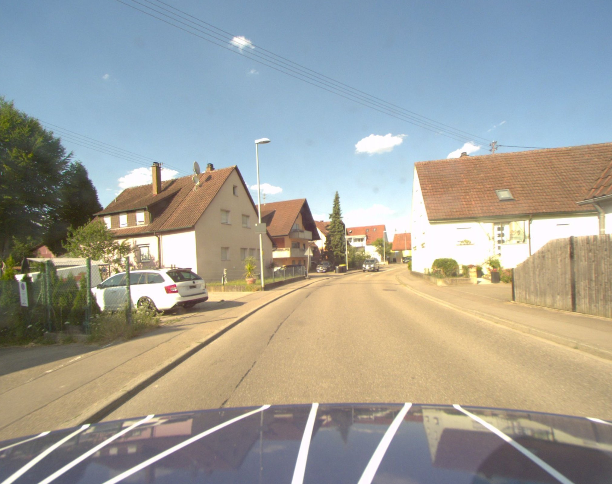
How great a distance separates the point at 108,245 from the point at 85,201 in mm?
21685

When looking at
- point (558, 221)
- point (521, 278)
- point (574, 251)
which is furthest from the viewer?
point (558, 221)

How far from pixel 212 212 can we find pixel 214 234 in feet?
5.04

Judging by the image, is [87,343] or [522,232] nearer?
[87,343]

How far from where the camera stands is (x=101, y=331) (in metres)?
5.84

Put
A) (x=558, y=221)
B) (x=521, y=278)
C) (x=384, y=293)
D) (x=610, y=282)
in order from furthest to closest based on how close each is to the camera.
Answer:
(x=558, y=221), (x=384, y=293), (x=521, y=278), (x=610, y=282)

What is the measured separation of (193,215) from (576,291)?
19757mm

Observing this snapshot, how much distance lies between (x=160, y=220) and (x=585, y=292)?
22.9 meters

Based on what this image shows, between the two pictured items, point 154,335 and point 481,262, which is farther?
point 481,262

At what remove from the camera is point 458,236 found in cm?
1928

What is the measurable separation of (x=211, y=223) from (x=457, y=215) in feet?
57.9

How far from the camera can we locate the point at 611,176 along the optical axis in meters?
7.08

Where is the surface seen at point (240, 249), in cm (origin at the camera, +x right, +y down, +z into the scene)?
(-537, 68, 2280)

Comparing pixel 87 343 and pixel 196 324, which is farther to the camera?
pixel 196 324

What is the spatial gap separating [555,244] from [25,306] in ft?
85.0

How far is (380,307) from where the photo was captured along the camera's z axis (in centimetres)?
1098

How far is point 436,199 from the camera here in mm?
21055

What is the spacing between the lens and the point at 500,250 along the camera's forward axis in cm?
1737

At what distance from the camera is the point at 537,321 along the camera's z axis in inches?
270

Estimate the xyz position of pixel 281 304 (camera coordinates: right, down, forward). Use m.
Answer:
(-1.01, 2.62, 11.34)

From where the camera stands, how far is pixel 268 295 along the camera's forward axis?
13912mm

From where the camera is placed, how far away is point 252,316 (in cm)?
868

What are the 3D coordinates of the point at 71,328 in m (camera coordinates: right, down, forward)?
(-5.35, 1.99, 6.31)
